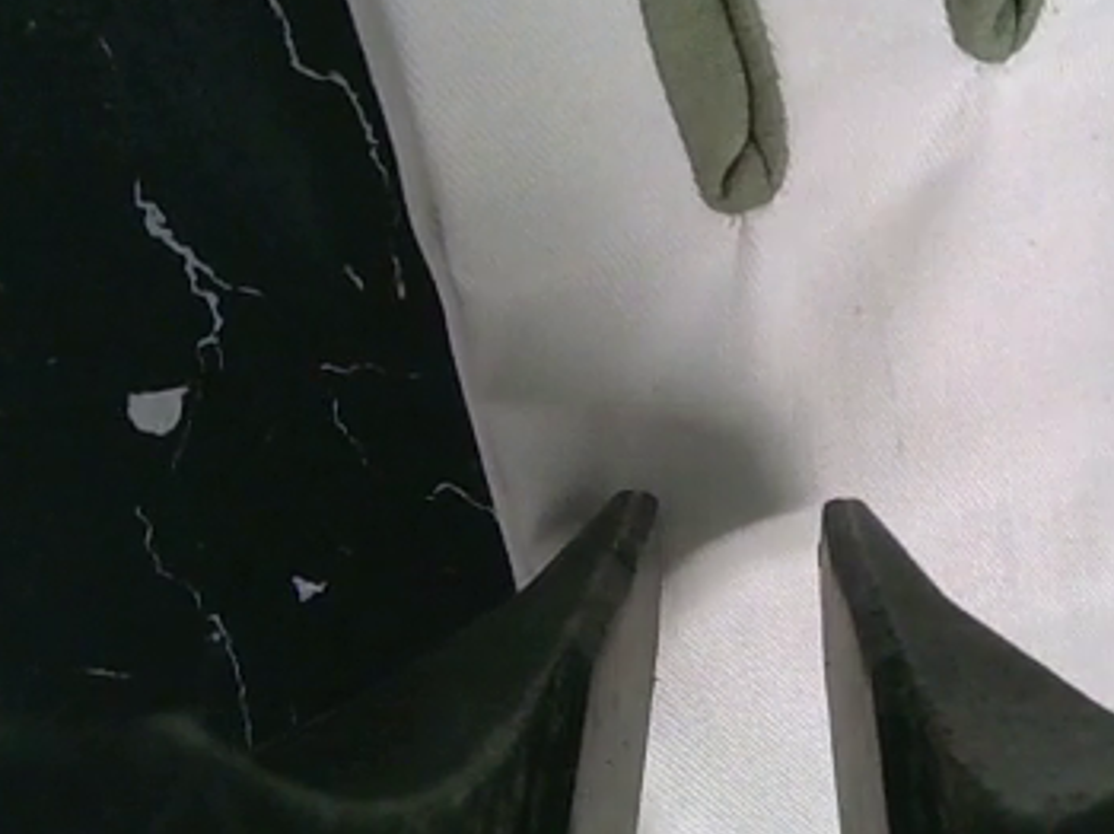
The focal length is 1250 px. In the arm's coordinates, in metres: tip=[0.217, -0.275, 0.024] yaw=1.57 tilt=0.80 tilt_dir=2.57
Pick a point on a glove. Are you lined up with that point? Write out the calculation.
Glove: at (934, 20)
Where the gripper would land if it went straight down: (714, 510)
Offset right in the image ≈ 0.029 m
Offset up in the image ≈ 0.059 m
Image right, in the arm's axes = (cos(yaw), sin(yaw)) = (cos(1.57), sin(1.57)) = (0.001, 1.000)
Image up, in the arm's axes = (-sin(yaw), cos(yaw)) = (-1.000, 0.001)
Move = offset right × image right + offset up × image up = 0.029 × (0.001, 1.000) + 0.059 × (-1.000, 0.001) = (-0.059, 0.029) m
New position = tip + move = (0.217, -0.275) + (-0.059, 0.029) = (0.158, -0.246) m
Length of the move = √((-0.059)² + 0.029²) = 0.066 m
Lined up (within 0.02 m)? 0.066 ≥ 0.02, so no
